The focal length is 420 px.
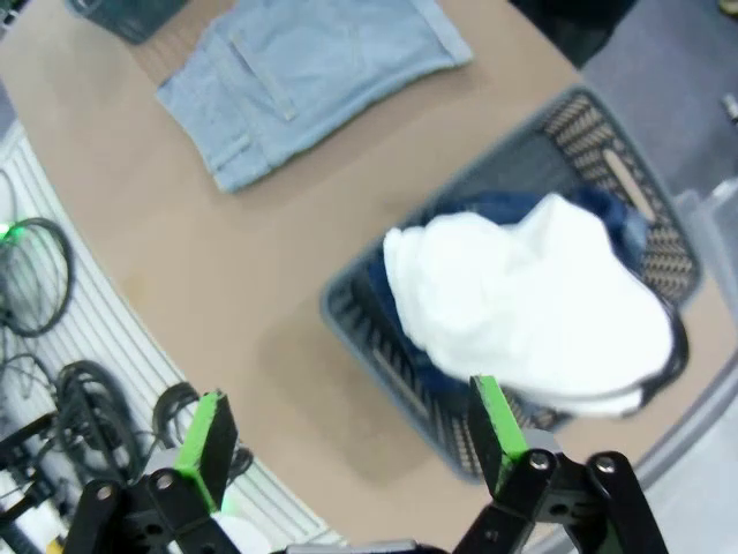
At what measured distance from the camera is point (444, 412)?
1.441 ft

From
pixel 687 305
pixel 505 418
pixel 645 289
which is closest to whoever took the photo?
pixel 505 418

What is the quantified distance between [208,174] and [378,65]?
227mm

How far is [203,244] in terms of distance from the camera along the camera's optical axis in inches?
17.95

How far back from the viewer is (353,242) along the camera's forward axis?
447 mm

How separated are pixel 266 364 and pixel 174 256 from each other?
6.59 inches

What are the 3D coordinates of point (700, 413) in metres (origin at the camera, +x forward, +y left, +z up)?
(1.300, -1.382, -0.526)

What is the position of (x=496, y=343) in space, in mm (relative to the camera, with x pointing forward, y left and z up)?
(279, -87, -38)

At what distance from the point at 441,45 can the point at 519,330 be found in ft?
1.05

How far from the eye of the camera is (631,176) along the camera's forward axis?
33.1cm

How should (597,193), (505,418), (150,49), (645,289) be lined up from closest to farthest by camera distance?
1. (505,418)
2. (645,289)
3. (597,193)
4. (150,49)

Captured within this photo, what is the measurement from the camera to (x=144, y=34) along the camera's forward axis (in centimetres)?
42.1

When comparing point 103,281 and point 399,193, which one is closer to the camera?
point 399,193

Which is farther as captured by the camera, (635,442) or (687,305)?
(635,442)

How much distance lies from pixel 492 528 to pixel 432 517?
0.47 metres

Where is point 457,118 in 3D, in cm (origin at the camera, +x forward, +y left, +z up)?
(42.8, -9.6, 18.5)

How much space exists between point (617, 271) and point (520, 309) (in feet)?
0.28

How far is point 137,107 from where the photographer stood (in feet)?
1.46

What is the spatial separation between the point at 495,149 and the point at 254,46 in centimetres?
29.2

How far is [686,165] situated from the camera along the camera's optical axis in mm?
1227

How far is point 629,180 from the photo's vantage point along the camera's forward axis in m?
0.34

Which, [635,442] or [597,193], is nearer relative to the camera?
[597,193]

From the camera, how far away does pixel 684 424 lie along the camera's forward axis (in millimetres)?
1314
